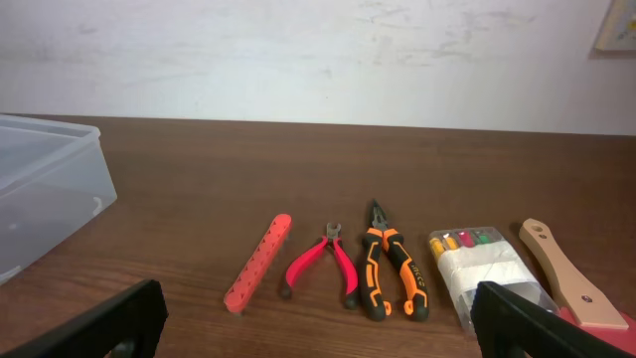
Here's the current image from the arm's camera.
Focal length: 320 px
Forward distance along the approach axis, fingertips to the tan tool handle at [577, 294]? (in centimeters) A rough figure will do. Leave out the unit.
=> 13
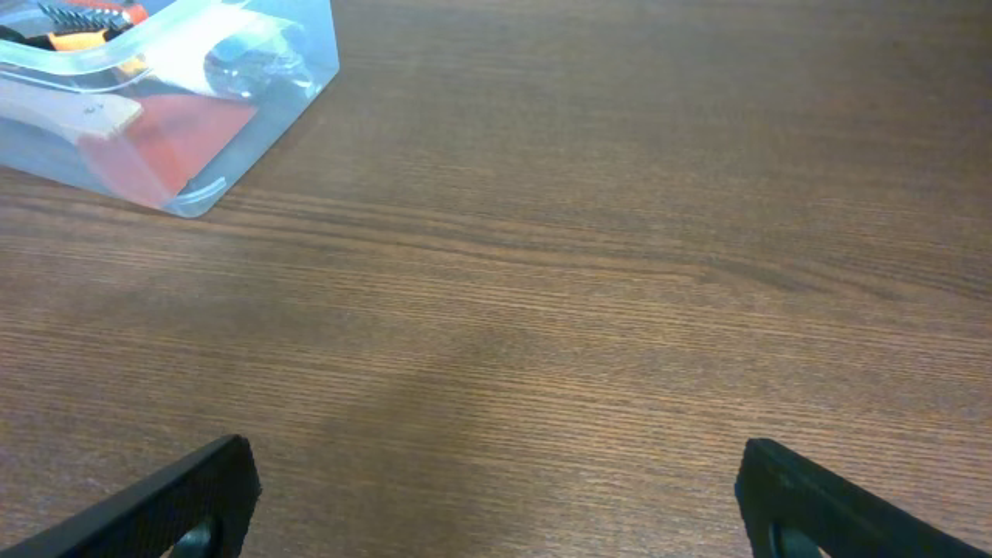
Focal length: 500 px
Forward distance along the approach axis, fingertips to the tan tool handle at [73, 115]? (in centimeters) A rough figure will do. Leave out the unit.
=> 17
